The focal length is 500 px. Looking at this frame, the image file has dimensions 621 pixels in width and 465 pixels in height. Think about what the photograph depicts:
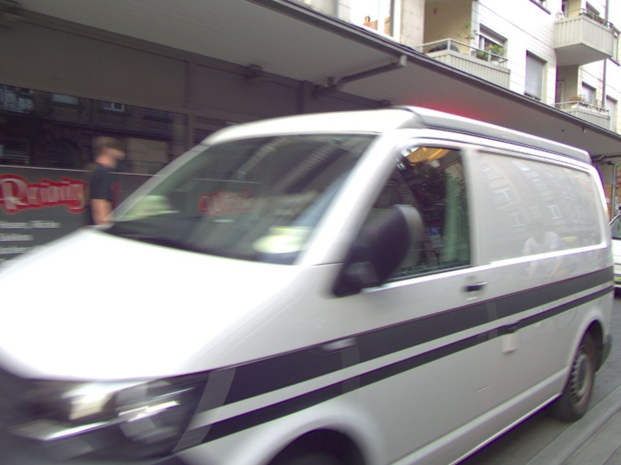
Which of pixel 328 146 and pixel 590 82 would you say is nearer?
pixel 328 146

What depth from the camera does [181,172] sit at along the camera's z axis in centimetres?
302

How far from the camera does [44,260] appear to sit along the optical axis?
84.2 inches

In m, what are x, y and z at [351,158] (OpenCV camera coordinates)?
(0.17, -0.29, 2.10)

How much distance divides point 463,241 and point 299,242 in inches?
45.3

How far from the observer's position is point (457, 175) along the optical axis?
9.20ft

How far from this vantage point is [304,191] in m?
2.05

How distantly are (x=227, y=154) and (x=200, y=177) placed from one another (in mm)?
221

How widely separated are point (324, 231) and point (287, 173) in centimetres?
147

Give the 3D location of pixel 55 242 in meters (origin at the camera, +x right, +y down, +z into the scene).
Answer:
(-1.26, 0.05, 2.38)

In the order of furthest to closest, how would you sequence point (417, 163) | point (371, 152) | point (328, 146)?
point (417, 163) → point (328, 146) → point (371, 152)

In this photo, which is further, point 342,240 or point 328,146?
point 342,240

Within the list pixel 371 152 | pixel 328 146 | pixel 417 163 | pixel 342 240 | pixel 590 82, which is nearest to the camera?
pixel 371 152

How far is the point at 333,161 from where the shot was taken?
2.14 metres

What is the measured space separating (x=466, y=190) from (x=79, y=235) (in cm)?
197

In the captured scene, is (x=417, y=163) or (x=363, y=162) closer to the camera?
(x=363, y=162)

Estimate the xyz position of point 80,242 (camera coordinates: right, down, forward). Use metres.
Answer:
(-1.07, 0.04, 2.26)

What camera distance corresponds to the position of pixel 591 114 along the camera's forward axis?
657 inches

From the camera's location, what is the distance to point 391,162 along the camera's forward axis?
2249 mm

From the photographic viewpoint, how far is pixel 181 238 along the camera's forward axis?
2043mm

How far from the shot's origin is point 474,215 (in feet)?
8.51

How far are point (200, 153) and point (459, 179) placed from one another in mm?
1458

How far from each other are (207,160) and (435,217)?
142cm
